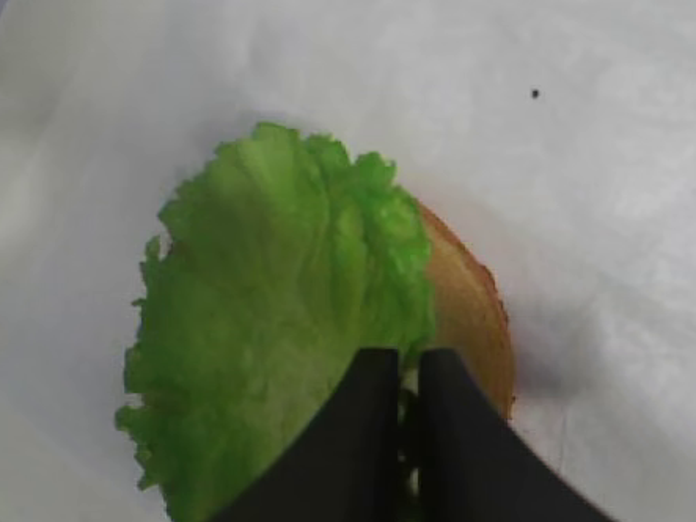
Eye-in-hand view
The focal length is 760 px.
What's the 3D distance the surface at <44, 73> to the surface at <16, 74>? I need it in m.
0.008
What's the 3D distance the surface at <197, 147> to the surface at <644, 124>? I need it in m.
0.117
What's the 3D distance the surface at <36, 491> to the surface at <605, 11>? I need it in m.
0.206
